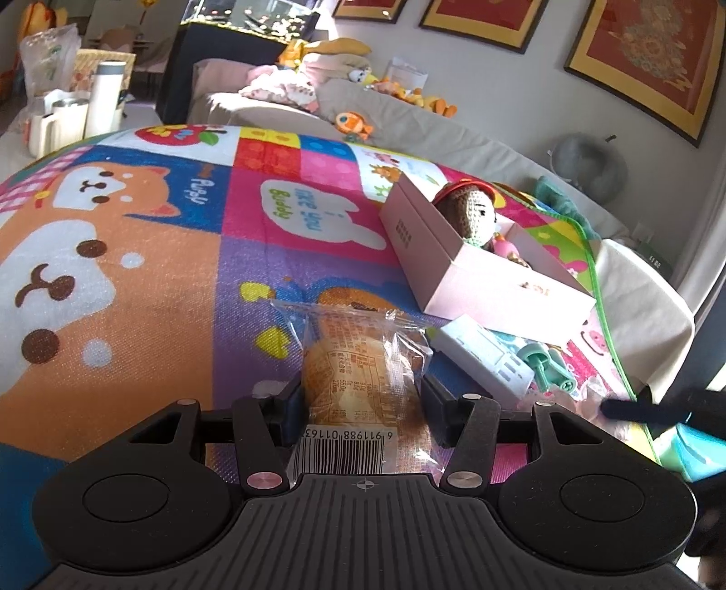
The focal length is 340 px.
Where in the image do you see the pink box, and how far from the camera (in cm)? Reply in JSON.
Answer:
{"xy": [458, 277], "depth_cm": 25.4}

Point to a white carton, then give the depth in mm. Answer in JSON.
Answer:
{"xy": [481, 354], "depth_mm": 222}

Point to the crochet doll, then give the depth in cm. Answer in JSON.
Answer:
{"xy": [474, 211], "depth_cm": 28.8}

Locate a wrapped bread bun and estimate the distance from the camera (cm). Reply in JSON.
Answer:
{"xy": [358, 376], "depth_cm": 12.0}

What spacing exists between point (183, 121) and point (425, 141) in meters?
1.539

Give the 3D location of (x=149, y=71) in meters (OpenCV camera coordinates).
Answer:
(-2.296, -2.437, 2.445)

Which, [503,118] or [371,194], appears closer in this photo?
[371,194]

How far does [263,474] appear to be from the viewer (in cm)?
6.2

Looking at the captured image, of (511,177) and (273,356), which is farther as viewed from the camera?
(511,177)

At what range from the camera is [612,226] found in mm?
913

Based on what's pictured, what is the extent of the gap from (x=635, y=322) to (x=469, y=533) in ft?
1.989

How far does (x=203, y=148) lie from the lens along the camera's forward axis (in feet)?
1.256

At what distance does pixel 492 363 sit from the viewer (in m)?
0.219

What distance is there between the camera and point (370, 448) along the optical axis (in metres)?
0.105

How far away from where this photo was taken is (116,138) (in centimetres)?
33.0

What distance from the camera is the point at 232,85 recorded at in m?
1.660

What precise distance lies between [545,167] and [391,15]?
1430mm

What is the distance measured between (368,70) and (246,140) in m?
1.693

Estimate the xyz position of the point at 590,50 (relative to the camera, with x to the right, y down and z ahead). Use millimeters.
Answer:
(983, -1085, 916)

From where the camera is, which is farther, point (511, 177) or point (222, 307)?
point (511, 177)

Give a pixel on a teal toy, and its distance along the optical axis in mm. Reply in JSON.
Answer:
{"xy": [546, 363], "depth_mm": 238}

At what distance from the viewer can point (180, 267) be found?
195mm
